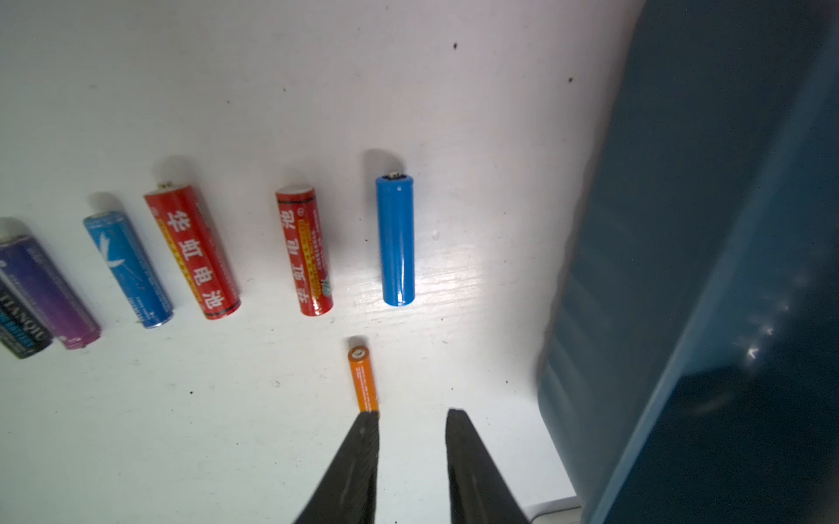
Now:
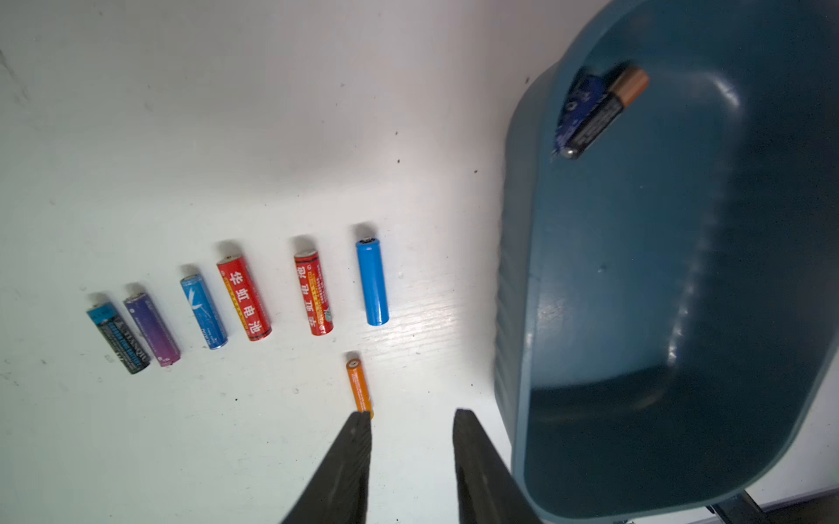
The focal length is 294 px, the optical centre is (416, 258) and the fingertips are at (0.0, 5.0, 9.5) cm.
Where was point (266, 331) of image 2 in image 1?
[231, 306]
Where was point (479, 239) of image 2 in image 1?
[554, 190]
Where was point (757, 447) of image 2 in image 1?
out of view
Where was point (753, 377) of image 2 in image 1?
out of view
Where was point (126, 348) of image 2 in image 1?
[4, 321]
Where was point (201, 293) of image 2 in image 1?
[122, 242]
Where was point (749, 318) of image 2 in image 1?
out of view
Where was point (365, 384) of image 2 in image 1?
[372, 379]
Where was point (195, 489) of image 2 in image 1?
[140, 495]
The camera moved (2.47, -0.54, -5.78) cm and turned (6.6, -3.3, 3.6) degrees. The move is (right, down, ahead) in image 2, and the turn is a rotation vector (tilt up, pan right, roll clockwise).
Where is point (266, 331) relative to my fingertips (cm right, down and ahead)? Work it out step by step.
Match in image 1: (231, 306)
Lens distortion: small, but non-square pixels can throw off triangulation
Estimated depth ≈ 17.5 cm
Right of the camera ≈ -8.9 cm
Down from the camera ≈ 4.1 cm
Offset = (right, down, depth) - fingertips = (-8.9, 4.1, 17.5) - (0.0, 5.0, 9.5) = (-8.9, -0.9, 8.0) cm
If I closed now, would that point be between the fingertips? no
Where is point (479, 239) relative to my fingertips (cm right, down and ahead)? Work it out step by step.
Match in image 1: (554, 190)
Lens distortion: small
Without the rotation = (554, 190) rotated by (-6.6, 3.3, -3.6) degrees = (568, 214)
Parallax in x = 568 - 479 = 89 px
Pixels from centre = 568 - 416 = 152 px
Depth = (focal length × move right - pixels from centre × move ahead) / parallax = (294 × 2.47 - 152 × (-5.78)) / 89 = (726.18 - (-878.56)) / 89 = 1604.74 / 89 = 18.0 cm
Right of the camera = (x - centre x) × depth / focal length = (479 - 416) × 18.0 / 294 = 3.9 cm
Down from the camera = (y - centre y) × depth / focal length = (239 - 258) × 18.0 / 294 = -1.2 cm
Offset = (right, down, depth) - fingertips = (3.9, -1.2, 18.0) - (0.0, 5.0, 9.5) = (3.9, -6.2, 8.5) cm
If I closed now, would that point be between the fingertips? no
